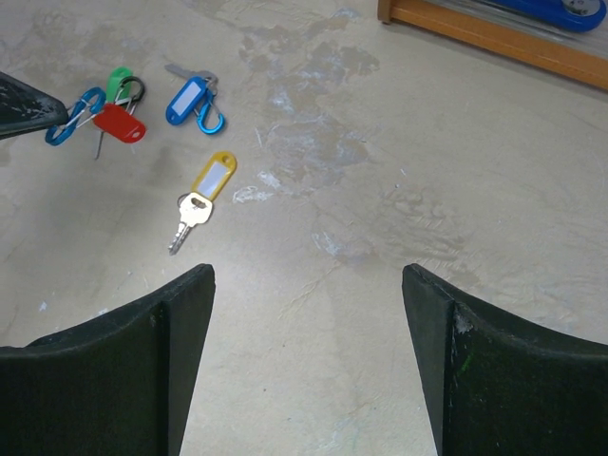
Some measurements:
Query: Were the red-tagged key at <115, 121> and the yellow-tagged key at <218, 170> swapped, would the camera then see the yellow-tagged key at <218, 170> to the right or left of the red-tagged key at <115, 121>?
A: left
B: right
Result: A
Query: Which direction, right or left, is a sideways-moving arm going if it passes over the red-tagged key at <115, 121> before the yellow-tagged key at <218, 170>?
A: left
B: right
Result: B
